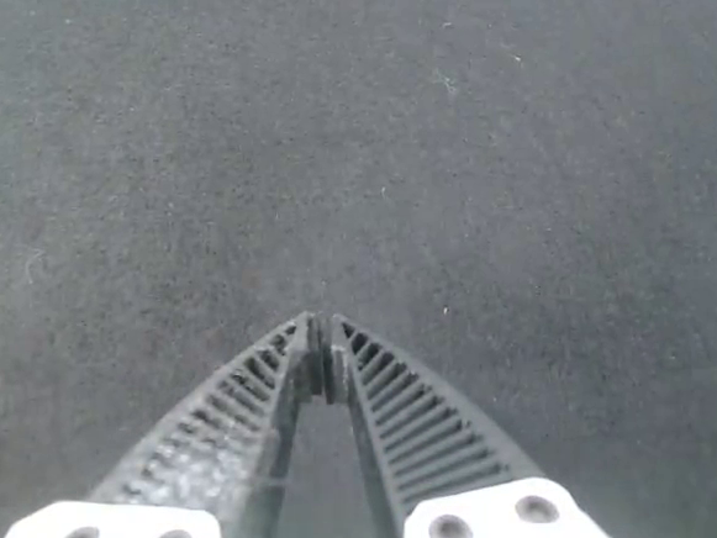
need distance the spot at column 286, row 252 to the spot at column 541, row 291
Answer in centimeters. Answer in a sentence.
The real-world distance between the spot at column 286, row 252 and the spot at column 541, row 291 is approximately 8.5 cm.

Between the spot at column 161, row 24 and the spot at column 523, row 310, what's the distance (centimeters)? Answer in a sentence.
Between the spot at column 161, row 24 and the spot at column 523, row 310, the distance is 18.3 cm.

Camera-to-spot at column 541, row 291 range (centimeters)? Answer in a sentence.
The range from the camera to the spot at column 541, row 291 is 17.9 cm.

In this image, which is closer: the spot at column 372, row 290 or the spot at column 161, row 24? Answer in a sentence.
Between the spot at column 372, row 290 and the spot at column 161, row 24, the one that comes first in depth is the spot at column 372, row 290.

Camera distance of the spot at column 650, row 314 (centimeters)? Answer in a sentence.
The spot at column 650, row 314 appears at a camera distance of 17.4 cm.

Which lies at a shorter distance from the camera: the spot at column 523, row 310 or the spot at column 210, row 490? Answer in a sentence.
Between the spot at column 523, row 310 and the spot at column 210, row 490, the one closer to the camera is the spot at column 210, row 490.

